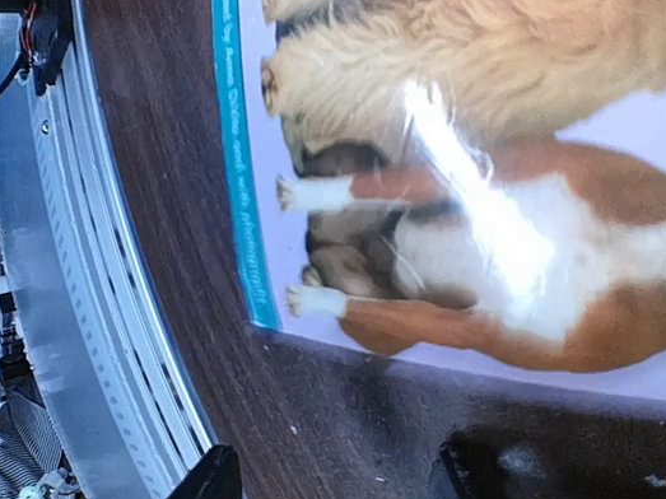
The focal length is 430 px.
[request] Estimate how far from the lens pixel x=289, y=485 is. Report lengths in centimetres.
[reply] 13.6 cm.
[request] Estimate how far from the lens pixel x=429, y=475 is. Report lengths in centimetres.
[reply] 9.6 cm.
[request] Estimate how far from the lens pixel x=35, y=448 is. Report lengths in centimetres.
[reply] 65.5 cm.
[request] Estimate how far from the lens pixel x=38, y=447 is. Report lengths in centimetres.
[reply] 65.6 cm.
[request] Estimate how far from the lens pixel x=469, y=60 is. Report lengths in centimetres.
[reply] 6.9 cm.
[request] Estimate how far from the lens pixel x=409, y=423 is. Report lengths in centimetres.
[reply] 9.8 cm.
